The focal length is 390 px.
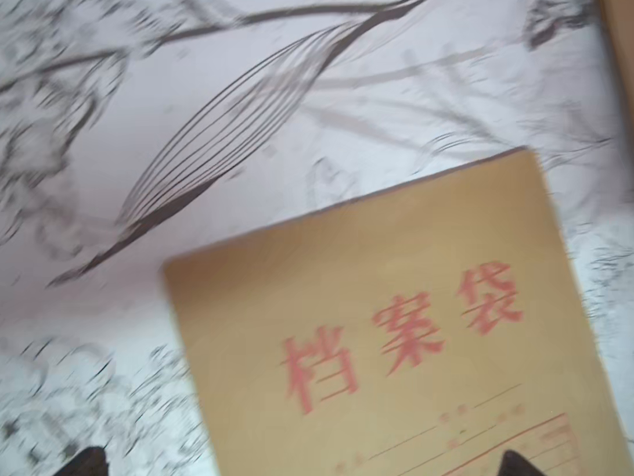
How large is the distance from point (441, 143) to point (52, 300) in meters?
0.231

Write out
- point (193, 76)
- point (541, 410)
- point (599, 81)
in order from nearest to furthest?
point (193, 76) → point (541, 410) → point (599, 81)

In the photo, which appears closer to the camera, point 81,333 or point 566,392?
point 81,333

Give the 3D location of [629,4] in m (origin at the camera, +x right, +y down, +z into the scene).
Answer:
(0.218, -0.152, 0.287)

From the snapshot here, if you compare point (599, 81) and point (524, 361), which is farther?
point (599, 81)

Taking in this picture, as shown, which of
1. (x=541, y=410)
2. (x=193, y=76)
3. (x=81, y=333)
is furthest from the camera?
(x=541, y=410)

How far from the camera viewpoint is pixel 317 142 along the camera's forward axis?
22.9cm

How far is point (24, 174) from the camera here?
0.189m

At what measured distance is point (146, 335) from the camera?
0.641 ft

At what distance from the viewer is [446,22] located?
10.17 inches

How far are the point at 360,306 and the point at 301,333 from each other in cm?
3.7

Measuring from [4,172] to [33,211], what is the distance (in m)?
0.022

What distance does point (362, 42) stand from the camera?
0.242 meters

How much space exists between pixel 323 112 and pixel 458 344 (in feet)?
0.497

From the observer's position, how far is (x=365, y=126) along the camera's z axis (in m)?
0.237

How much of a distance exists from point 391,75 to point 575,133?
0.137 meters

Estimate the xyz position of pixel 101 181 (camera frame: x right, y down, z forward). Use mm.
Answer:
(-111, -27, 198)

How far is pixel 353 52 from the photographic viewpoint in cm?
24.0

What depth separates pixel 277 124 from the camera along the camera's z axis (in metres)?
0.224

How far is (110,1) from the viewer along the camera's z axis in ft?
0.682

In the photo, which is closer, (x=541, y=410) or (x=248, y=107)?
(x=248, y=107)

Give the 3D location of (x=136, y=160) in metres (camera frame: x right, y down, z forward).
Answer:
(-0.095, -0.038, 0.203)

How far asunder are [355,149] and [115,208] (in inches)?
5.32
